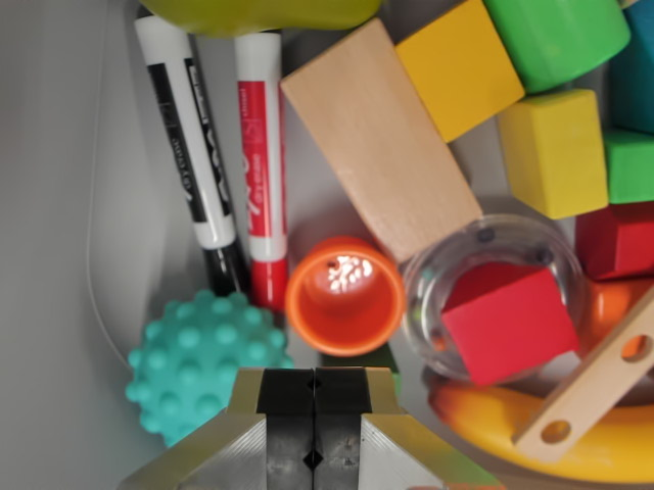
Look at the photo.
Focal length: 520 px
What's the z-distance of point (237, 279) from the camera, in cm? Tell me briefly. From where the picture was taken, point (237, 279) is about 23.0 centimetres away.
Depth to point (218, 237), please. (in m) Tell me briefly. From the viewpoint of this photo, point (218, 237) is 0.222 metres away.
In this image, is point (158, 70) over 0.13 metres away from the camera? Yes.
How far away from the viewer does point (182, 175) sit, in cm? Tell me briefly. Measured from the camera, point (182, 175) is 21.3 centimetres away.
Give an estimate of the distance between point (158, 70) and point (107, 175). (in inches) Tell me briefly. A string stretched from point (158, 70) to point (107, 175) would measure 2.1 inches.
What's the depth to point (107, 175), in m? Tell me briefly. Relative to the camera, point (107, 175) sits at a depth of 0.220 metres.
